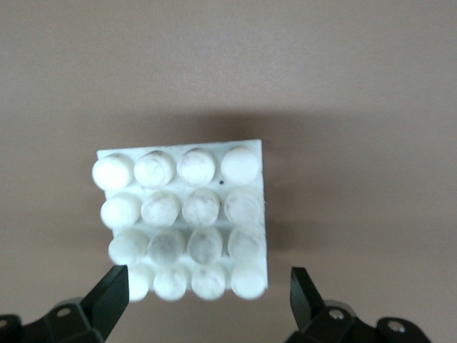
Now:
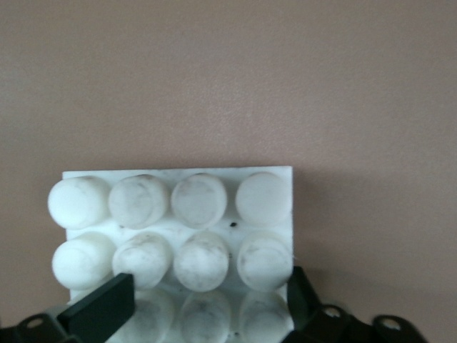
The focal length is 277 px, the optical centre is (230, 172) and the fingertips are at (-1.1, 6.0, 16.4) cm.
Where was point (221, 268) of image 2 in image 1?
[214, 212]
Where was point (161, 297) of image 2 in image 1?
[175, 233]
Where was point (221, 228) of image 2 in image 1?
[213, 185]
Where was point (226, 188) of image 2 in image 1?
[214, 159]
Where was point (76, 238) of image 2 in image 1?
[114, 196]
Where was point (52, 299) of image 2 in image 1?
[103, 236]
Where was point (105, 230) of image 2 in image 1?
[133, 190]
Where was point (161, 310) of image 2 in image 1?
[176, 241]
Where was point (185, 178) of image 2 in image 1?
[185, 152]
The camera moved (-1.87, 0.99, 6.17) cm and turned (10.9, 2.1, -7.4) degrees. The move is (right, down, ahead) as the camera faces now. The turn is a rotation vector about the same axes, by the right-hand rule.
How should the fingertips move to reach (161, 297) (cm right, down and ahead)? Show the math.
In image 1: (175, 233)
Lens distortion: too large to triangulate
Depth by eye ≈ 15.0 cm
Right of the camera = (x - centre x) * depth / focal length = (161 - 230) * 15.0 / 277 = -3.7 cm
Down from the camera = (y - centre y) * depth / focal length = (297 - 172) * 15.0 / 277 = 6.8 cm
From the fingertips = (right, down, depth) - fingertips = (-3.7, 6.8, 15.0) - (-1.1, 6.0, 16.4) = (-2.6, 0.8, -1.4) cm
Would closing now pinch that exact spot? maybe
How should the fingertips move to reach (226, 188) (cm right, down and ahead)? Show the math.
In image 1: (214, 159)
Lens distortion: small
Corrected for the turn = (214, 159) rotated by (-10.9, -2.1, 7.4) degrees = (202, 209)
Parallax in x = 202 - 226 = -24 px
Pixels from centre = 202 - 230 = -28 px
Depth = (focal length * move right - pixels from centre * move ahead) / parallax = (277 * (-1.87) - (-28) * 6.17) / (-24) = (-517.99 - (-172.76)) / (-24) = -345.23 / (-24) = 14.4 cm
Right of the camera = (x - centre x) * depth / focal length = (226 - 230) * 14.4 / 277 = -0.2 cm
Down from the camera = (y - centre y) * depth / focal length = (188 - 172) * 14.4 / 277 = 0.8 cm
From the fingertips = (right, down, depth) - fingertips = (-0.2, 0.8, 14.4) - (-1.1, 6.0, 16.4) = (0.9, -5.2, -2.0) cm
Would closing now pinch that exact spot? no
